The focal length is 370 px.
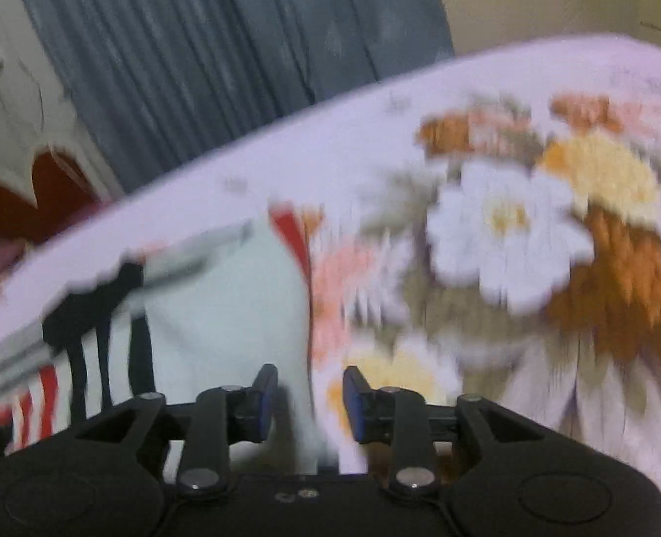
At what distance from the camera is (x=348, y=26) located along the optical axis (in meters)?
1.183

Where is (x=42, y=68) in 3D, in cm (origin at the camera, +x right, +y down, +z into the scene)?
(-123.0, -90.4, 104.5)

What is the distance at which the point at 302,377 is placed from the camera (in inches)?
7.27

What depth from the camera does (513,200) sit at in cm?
24.0

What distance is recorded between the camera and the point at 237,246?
11.54 inches

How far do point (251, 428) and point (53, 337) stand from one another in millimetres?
329

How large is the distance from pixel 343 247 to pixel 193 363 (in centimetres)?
12.8

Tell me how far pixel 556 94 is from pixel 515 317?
0.346m

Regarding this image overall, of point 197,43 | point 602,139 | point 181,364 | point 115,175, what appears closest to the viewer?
point 181,364

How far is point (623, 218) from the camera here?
191 mm

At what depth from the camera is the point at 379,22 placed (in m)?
1.183

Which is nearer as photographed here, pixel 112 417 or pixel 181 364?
pixel 112 417

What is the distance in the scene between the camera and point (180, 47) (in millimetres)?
1159

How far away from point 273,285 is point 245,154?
29.9 centimetres

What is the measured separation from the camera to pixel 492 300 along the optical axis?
186 millimetres

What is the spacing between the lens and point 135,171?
140.3 cm

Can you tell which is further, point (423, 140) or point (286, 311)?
point (423, 140)

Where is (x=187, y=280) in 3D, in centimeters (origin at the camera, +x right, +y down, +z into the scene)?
(-11.6, 0.9, 28.3)

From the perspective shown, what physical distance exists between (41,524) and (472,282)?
0.211 meters

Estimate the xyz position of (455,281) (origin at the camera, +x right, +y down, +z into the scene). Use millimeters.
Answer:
(72, 7, 203)

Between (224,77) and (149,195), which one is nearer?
(149,195)

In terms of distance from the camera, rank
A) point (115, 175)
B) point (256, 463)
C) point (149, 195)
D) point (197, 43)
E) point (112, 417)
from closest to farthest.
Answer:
point (112, 417), point (256, 463), point (149, 195), point (197, 43), point (115, 175)

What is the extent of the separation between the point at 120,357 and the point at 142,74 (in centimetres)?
140.4
